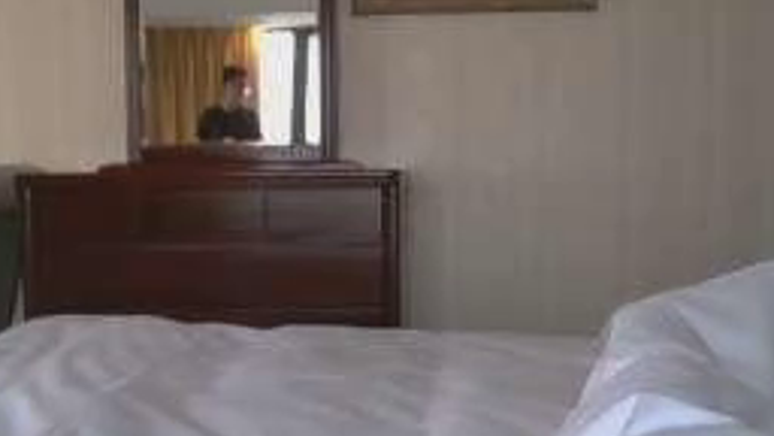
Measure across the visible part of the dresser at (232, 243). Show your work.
Real size ≈ 112.4 cm
Edge pixels: (25, 243), (400, 243)
Size in the image = 400 - 25 = 375 px
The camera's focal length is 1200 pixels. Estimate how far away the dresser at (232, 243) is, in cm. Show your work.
Distance from the camera = focal length × real size / size in the image = 1200 × 112.4 / 375 = 359.7 cm
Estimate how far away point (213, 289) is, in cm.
354.8
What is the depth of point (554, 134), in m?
3.884
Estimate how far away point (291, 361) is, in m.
1.632
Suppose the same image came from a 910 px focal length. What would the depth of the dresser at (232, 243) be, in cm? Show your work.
Distance from the camera = focal length × real size / size in the image = 910 × 112.4 / 375 = 272.8 cm
